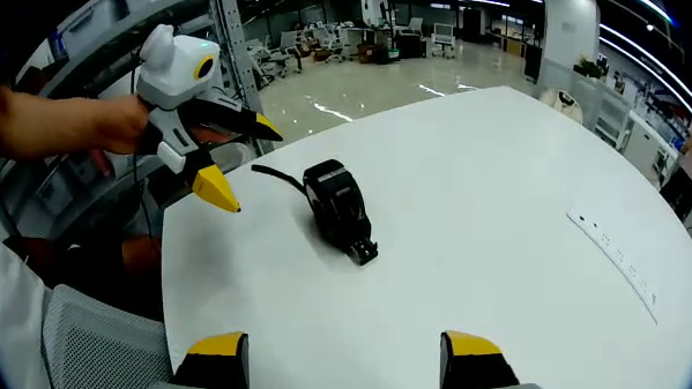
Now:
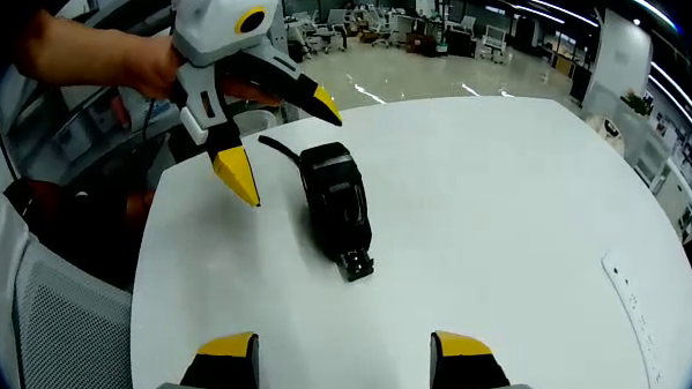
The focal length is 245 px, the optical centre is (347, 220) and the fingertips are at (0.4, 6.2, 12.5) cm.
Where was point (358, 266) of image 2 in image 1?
[365, 251]
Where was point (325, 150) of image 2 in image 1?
[325, 166]
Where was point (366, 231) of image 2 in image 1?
[366, 223]
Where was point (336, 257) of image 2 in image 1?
[347, 249]
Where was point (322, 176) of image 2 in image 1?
[328, 185]
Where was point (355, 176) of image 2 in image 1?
[352, 181]
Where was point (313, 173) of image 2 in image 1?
[320, 185]
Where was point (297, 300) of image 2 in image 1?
[321, 289]
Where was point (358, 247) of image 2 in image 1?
[362, 237]
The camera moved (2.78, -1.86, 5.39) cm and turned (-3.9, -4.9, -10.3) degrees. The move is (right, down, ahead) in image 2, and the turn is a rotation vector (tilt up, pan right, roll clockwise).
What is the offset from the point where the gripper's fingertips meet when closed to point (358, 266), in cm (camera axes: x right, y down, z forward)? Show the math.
Match in image 1: (365, 251)
Lens distortion: small
Without the rotation = (365, 251) rotated by (3.9, 4.9, 10.3) degrees = (382, 239)
Disparity in y = 239 − 266 = -27 px
Pixels from centre = 239 − 220 = 19 px
Depth = (focal length × move down − pixels from centre × move ahead) ÷ disparity = (245 × (-1.86) − 19 × 5.39) ÷ (-27) = (-455.7 − 102.41) ÷ (-27) = -558.11 ÷ (-27) = 20.7 cm
Right of the camera = (x − centre x) × depth ÷ focal length = (358 − 347) × 20.7 ÷ 245 = 0.9 cm
Down from the camera = (y − centre y) × depth ÷ focal length = (266 − 220) × 20.7 ÷ 245 = 3.9 cm
Offset = (right, down, depth) − fingertips = (0.9, 3.9, 20.7) − (0.4, 6.2, 12.5) = (0.5, -2.3, 8.2) cm
Would the fingertips close on that exact spot? no
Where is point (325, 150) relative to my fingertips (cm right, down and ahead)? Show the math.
Match in image 1: (325, 166)
Lens distortion: small
Without the rotation = (325, 166) rotated by (3.9, 4.9, 10.3) degrees = (357, 147)
Disparity in x = 357 − 325 = 32 px
Pixels from centre = 357 − 347 = 10 px
Depth = (focal length × move right − pixels from centre × move ahead) ÷ disparity = (245 × 2.78 − 10 × 5.39) ÷ 32 = (681.1 − 53.9) ÷ 32 = 627.2 ÷ 32 = 19.6 cm
Right of the camera ≈ -1.9 cm
Down from the camera ≈ -5.8 cm
Offset = (right, down, depth) − fingertips = (-1.9, -5.8, 19.6) − (0.4, 6.2, 12.5) = (-2.3, -12.0, 7.1) cm
Would the fingertips close on that exact spot? no
